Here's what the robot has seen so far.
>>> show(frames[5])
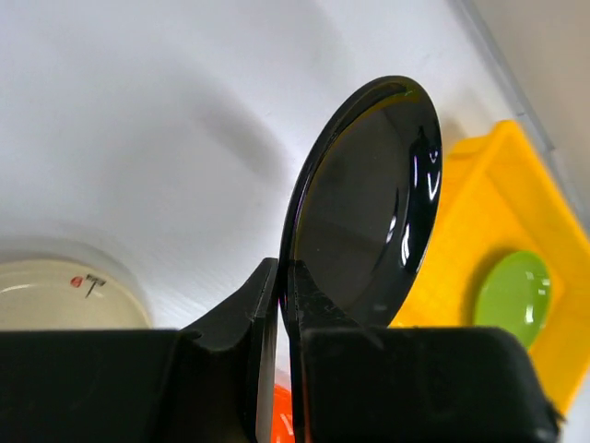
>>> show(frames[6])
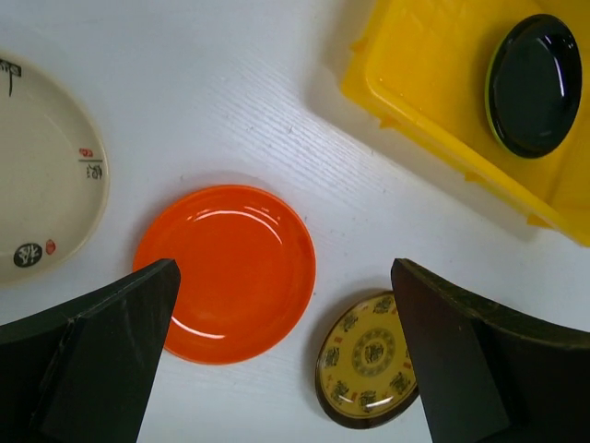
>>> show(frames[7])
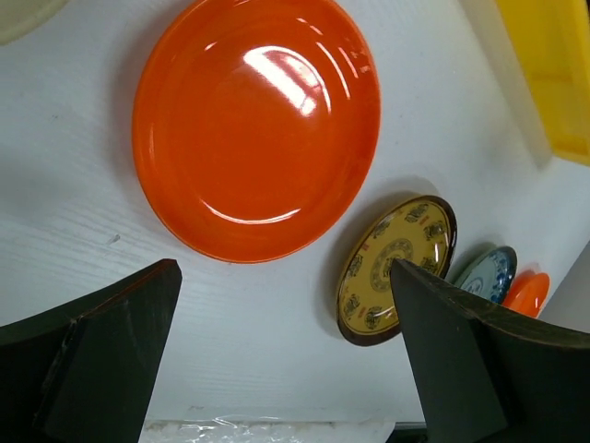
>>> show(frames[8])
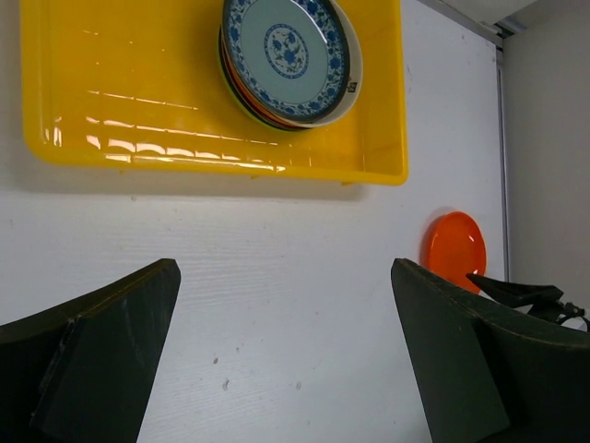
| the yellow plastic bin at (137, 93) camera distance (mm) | 318 |
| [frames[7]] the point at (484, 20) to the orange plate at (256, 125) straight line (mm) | 212 |
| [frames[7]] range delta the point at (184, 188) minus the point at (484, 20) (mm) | -88 |
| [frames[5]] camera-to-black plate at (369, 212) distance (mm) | 193 |
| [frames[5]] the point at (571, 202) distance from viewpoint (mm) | 534 |
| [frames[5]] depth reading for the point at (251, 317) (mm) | 86 |
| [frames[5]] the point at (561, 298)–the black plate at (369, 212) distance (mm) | 513 |
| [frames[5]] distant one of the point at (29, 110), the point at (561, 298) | point at (561, 298) |
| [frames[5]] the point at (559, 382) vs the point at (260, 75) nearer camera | point at (260, 75) |
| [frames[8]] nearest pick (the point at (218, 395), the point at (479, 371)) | point at (479, 371) |
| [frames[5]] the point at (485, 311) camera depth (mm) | 455 |
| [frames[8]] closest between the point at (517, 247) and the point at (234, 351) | point at (234, 351) |
